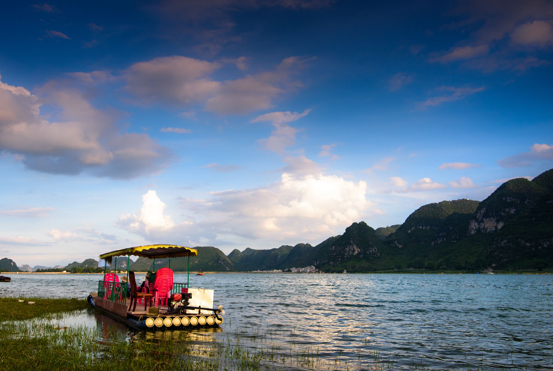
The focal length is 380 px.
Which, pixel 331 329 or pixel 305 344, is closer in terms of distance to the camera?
pixel 305 344

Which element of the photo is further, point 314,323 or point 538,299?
point 538,299

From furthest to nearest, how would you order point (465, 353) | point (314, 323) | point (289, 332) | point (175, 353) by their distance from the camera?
point (314, 323) → point (289, 332) → point (465, 353) → point (175, 353)

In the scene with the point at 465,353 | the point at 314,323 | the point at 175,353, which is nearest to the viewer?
the point at 175,353

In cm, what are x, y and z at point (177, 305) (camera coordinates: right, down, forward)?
(-614, 754, 2333)

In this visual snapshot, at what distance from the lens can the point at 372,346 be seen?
20664 mm

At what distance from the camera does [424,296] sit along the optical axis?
62137mm

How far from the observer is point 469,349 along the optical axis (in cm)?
2032

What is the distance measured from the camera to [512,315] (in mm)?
35257

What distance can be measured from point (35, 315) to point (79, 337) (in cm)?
1213

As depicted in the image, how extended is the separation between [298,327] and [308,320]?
5042 mm

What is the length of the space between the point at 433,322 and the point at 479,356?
1351cm

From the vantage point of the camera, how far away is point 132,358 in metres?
14.0

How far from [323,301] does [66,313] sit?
112 ft

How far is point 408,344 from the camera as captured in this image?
70.7 feet

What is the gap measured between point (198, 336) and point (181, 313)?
2388mm

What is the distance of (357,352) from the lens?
18965 millimetres

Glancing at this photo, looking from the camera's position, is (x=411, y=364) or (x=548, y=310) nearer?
(x=411, y=364)

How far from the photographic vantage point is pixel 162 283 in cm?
2466

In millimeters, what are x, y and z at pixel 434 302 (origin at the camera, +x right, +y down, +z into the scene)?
(21352, 15897, 51509)

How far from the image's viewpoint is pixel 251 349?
60.6 ft

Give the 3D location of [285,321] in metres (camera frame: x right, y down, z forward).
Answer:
(0.69, 11.27, 31.10)

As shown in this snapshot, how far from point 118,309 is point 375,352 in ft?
58.5
